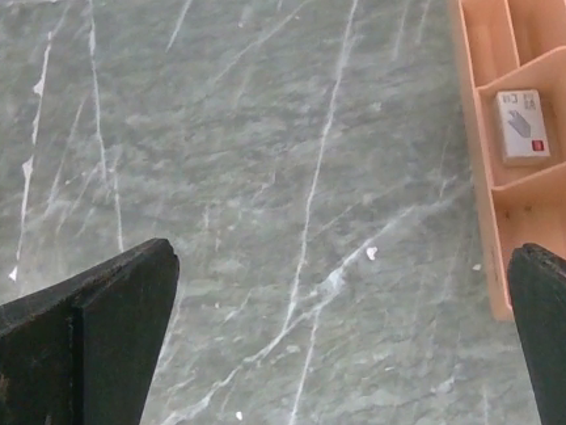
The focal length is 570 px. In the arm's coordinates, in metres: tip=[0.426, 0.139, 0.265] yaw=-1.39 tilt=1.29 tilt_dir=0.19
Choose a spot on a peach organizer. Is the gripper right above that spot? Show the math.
Peach organizer: at (557, 210)
Spot straight below the gripper: (357, 367)
Error right in the image ≈ 0.146 m
Error up in the image ≈ 0.111 m
Image right, in the arm's axes = (cos(yaw), sin(yaw)) = (cos(-1.39), sin(-1.39)) = (0.180, -0.984)
Image up, in the arm's axes = (-sin(yaw), cos(yaw)) = (0.984, 0.180)
Move = error right × image right + error up × image up = 0.146 × (0.180, -0.984) + 0.111 × (0.984, 0.180) = (0.136, -0.124) m
Goal = tip + move = (0.426, 0.139) + (0.136, -0.124) = (0.562, 0.015) m
Length of the move = √(0.136² + (-0.124)²) = 0.184 m
Lined up (within 0.02 m)? 0.184 ≥ 0.02, so no
